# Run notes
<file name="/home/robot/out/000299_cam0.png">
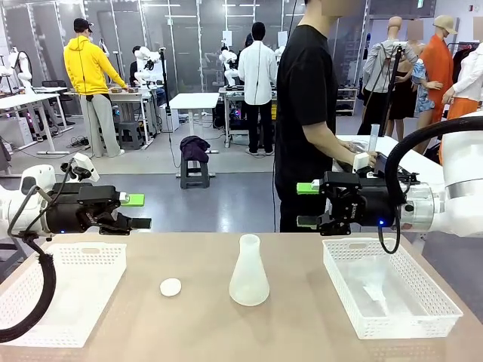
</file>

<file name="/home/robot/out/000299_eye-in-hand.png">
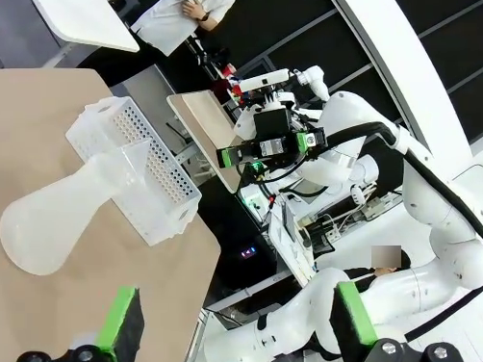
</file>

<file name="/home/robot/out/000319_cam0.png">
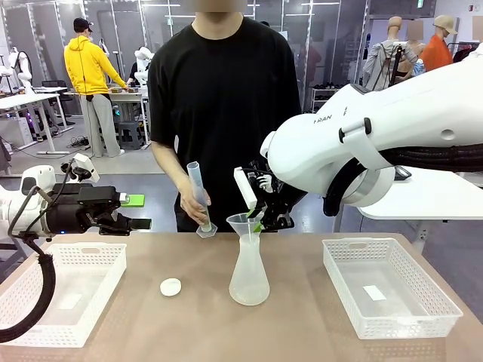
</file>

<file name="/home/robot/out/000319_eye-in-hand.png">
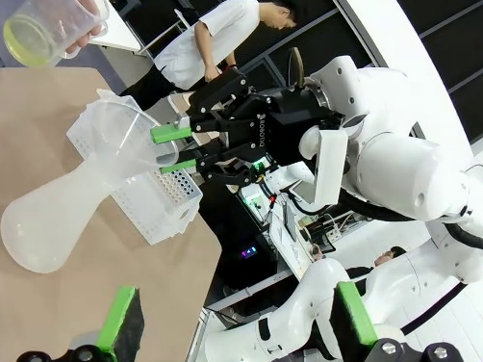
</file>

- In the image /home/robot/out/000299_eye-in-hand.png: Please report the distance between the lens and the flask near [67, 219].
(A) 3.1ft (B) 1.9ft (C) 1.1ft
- C
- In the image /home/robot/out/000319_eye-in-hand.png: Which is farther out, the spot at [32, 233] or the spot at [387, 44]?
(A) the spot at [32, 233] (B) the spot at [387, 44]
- B
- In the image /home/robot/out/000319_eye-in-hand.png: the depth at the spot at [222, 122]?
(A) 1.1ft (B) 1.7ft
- A
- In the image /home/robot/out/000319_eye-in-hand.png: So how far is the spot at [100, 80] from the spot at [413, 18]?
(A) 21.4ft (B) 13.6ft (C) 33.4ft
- B
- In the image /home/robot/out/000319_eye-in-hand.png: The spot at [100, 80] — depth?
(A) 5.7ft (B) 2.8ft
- B
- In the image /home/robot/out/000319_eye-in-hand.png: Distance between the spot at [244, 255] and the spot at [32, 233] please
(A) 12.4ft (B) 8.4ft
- B
